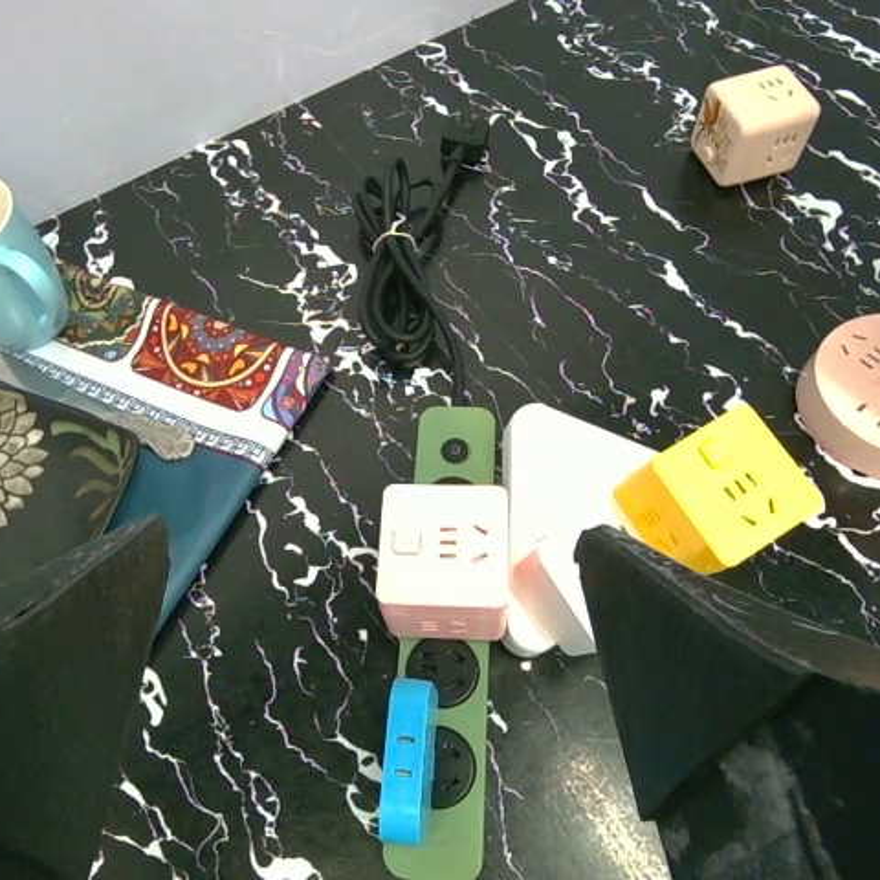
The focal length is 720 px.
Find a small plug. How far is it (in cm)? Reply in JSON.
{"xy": [464, 136], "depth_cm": 55.7}
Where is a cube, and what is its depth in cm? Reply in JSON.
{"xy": [758, 118], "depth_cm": 48.3}
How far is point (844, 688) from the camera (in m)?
0.068
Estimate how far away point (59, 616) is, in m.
0.099
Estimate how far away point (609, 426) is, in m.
0.446
